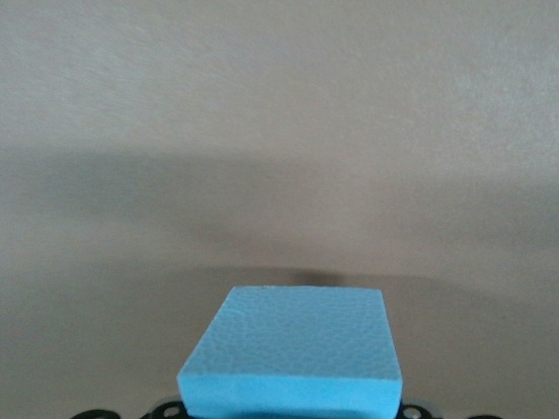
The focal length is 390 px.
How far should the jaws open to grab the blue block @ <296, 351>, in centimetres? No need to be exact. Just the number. 6
